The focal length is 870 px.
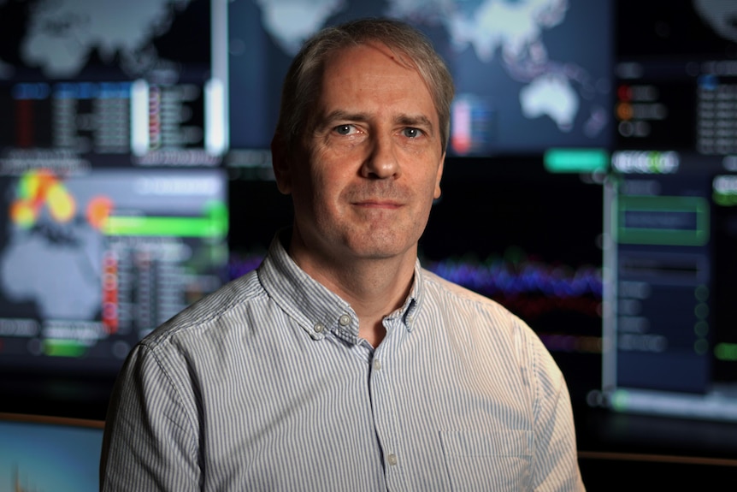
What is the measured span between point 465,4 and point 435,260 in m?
0.71

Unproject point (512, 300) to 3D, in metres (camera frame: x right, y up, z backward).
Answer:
(0.40, -0.15, -2.41)

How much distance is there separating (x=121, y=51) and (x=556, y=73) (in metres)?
1.31

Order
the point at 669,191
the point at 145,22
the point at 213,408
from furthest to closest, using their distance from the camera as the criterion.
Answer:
the point at 145,22 > the point at 669,191 > the point at 213,408

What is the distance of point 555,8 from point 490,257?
0.69 metres

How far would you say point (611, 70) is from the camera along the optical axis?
227cm

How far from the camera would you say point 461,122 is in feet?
7.80

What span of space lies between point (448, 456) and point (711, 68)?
4.76 feet

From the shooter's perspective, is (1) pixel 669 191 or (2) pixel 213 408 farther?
(1) pixel 669 191

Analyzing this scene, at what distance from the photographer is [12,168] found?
8.99ft

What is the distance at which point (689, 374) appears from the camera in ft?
7.39

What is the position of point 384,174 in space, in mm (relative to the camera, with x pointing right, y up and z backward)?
(21, 95, -1146)

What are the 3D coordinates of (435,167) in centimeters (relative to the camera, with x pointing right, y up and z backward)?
(10, 11, -125)

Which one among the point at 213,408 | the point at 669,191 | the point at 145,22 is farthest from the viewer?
the point at 145,22

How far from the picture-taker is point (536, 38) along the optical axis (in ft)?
7.63

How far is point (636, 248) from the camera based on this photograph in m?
2.28

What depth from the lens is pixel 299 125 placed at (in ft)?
4.06

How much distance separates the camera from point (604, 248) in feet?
7.55

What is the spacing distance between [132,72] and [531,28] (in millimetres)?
1198

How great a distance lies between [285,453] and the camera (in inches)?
44.4

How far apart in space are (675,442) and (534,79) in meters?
1.02

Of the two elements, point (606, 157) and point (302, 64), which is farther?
point (606, 157)

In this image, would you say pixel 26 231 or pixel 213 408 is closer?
pixel 213 408
